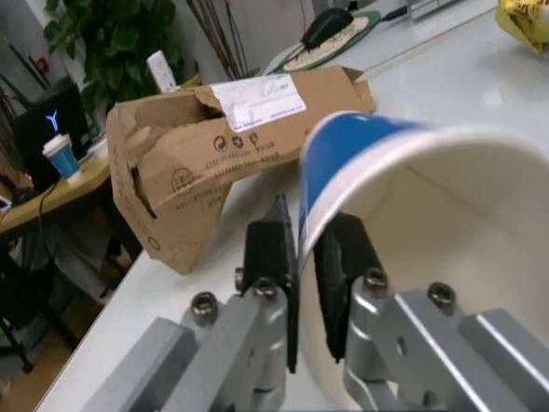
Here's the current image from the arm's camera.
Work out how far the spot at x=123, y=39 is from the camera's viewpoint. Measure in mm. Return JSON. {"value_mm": 2149}
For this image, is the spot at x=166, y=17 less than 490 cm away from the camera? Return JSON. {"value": true}
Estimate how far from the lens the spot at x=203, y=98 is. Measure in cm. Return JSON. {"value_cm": 24.0}
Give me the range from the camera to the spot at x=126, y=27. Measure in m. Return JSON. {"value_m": 2.188}
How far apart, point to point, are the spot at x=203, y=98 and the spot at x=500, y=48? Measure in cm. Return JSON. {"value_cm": 27.8}
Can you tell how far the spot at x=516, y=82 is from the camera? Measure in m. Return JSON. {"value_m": 0.240}
